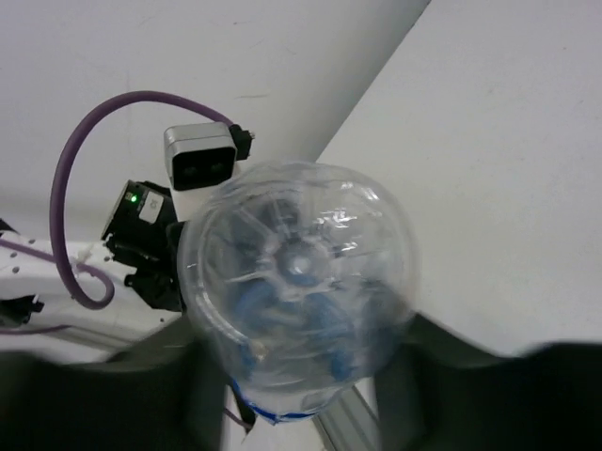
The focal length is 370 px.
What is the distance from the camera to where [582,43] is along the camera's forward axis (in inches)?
18.72

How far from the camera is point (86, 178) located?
761mm

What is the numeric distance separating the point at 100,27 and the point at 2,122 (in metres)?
0.250

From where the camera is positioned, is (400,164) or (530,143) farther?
(400,164)

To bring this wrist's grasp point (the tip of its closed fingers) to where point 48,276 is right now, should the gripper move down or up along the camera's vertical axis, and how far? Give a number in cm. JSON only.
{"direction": "down", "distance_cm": 2.8}

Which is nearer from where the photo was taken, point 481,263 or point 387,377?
point 387,377

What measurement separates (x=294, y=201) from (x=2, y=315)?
1.576 ft

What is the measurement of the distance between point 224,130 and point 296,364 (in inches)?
7.78

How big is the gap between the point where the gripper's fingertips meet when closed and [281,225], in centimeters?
4.5

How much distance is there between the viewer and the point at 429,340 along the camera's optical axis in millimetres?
82

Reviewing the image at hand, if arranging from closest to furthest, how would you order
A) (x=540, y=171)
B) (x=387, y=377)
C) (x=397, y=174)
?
1. (x=387, y=377)
2. (x=540, y=171)
3. (x=397, y=174)

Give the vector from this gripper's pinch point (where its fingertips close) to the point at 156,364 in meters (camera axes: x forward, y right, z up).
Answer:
(-0.083, -0.025, -0.001)

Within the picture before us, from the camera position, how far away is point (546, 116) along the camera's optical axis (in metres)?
0.466

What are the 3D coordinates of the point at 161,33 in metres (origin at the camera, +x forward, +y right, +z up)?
(0.709, -0.279, 0.378)

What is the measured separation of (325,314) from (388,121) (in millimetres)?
661

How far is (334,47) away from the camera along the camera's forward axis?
850 millimetres

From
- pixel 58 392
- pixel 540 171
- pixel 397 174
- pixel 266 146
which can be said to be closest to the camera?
pixel 58 392

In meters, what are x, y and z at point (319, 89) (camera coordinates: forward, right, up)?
(0.875, 0.033, 0.328)

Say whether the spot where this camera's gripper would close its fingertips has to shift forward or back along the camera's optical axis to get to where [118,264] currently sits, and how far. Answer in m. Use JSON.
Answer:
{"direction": "forward", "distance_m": 0.228}

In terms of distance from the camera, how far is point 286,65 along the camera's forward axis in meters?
0.825

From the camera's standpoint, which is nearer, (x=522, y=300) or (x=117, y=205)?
(x=117, y=205)

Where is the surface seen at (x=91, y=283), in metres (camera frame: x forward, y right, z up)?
(0.386, -0.225, -0.058)

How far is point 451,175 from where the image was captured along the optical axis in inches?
21.03

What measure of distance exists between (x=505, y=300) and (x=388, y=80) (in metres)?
0.530

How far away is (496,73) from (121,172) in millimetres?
726

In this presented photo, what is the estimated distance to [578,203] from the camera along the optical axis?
1.290 feet

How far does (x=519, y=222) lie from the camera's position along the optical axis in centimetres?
43.1
